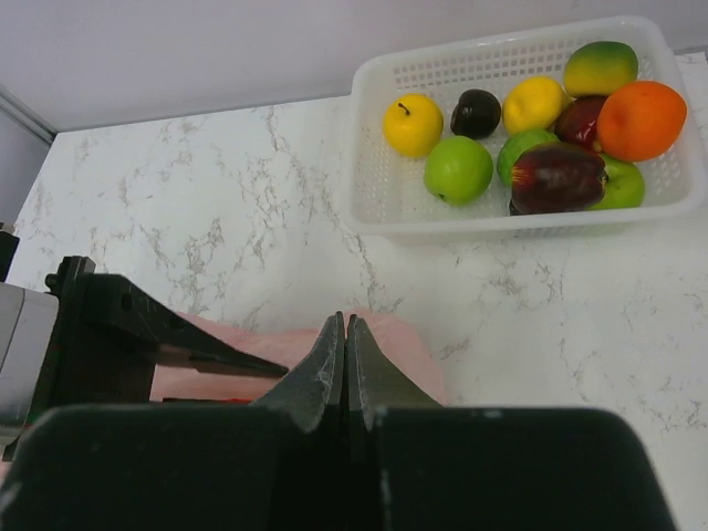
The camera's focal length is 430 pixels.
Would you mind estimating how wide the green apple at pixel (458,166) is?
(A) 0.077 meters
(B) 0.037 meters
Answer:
(A)
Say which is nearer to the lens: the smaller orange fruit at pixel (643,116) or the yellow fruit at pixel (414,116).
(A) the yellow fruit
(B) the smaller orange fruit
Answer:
(B)
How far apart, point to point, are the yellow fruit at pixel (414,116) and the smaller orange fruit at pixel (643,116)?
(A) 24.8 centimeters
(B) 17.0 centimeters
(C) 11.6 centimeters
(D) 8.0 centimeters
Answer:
(A)
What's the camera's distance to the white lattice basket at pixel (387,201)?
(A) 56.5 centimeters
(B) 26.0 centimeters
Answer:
(A)
